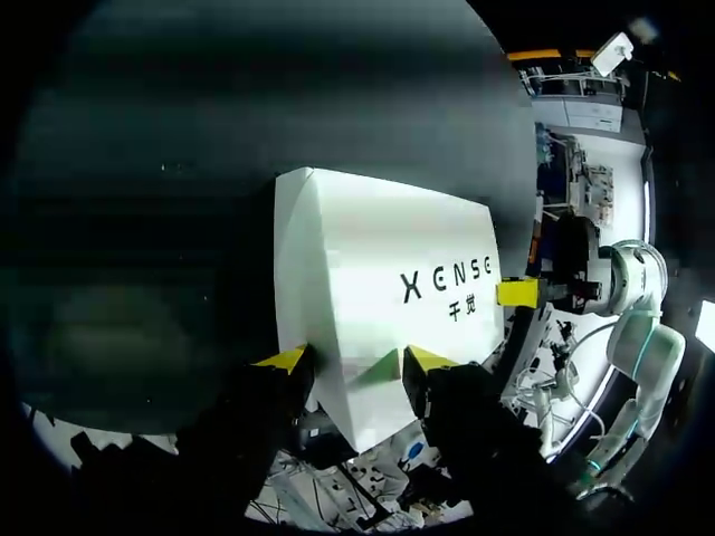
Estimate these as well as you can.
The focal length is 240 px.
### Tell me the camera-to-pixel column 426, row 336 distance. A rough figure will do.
Around 0.13 m.

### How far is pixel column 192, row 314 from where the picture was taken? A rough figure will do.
It's roughly 0.11 m from the lens.

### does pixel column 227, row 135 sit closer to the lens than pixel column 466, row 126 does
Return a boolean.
true

